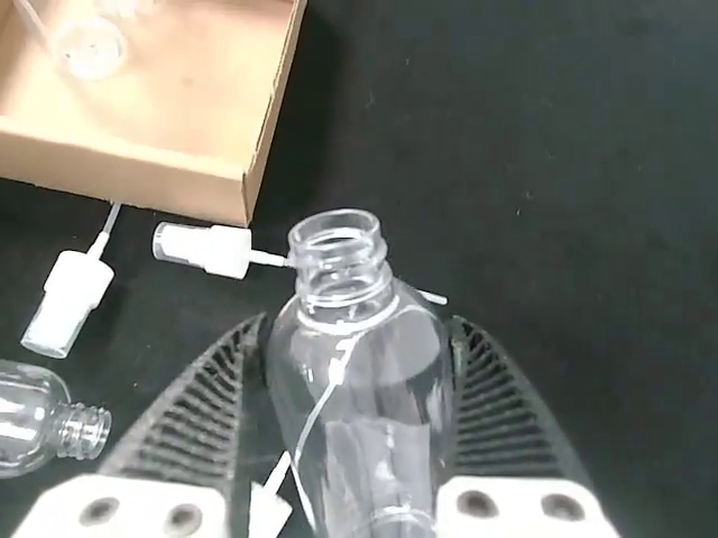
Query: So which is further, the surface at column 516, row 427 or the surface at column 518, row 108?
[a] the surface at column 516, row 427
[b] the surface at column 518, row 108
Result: b
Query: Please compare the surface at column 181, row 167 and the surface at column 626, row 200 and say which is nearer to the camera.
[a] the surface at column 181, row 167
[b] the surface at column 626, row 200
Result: a
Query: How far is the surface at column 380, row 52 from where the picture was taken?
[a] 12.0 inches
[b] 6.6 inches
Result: a
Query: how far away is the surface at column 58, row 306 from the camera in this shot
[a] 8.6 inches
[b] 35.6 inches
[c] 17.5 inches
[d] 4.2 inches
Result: a
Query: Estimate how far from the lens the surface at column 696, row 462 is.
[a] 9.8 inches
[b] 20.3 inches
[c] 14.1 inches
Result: a
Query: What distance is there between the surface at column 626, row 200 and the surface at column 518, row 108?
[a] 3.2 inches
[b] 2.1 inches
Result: a
